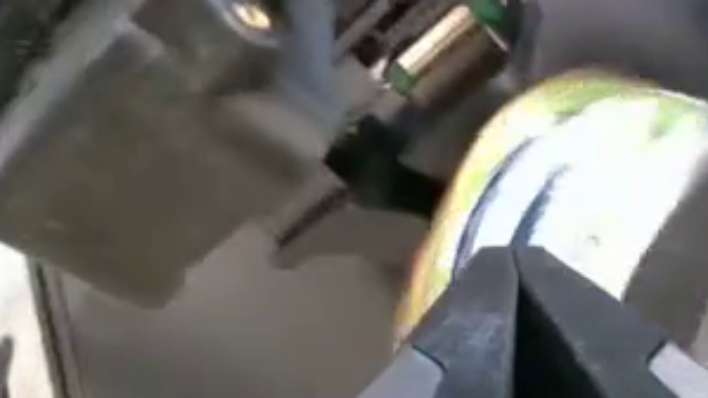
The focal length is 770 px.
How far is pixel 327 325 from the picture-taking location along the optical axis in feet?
0.838

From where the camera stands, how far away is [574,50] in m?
0.211

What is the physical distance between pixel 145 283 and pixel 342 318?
0.473ft

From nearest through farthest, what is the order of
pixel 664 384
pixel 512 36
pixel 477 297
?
pixel 664 384 → pixel 477 297 → pixel 512 36

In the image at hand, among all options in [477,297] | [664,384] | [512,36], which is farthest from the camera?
[512,36]

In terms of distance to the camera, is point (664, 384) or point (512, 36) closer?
point (664, 384)

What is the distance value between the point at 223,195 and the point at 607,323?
5.2cm

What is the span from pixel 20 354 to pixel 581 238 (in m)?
0.338

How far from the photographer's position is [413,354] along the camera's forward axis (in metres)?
0.073

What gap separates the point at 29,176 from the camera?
10.2cm

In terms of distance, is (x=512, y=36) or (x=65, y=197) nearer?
(x=65, y=197)

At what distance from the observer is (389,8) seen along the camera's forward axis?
0.145 meters

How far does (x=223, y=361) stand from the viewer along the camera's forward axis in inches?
11.30

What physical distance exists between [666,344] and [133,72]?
66mm

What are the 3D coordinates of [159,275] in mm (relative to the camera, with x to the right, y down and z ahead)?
(-27, 11, 112)

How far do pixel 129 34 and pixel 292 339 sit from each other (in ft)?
0.613

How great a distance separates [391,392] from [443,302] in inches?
0.81

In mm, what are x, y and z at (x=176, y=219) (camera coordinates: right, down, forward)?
(-23, 2, 106)

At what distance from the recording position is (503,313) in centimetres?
8.1

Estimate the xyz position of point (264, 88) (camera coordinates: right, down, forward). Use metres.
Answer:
(-0.011, -0.014, 0.097)

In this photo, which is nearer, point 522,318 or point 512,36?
point 522,318

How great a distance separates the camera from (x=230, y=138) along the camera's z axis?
99mm

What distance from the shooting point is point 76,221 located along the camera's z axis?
0.348 feet
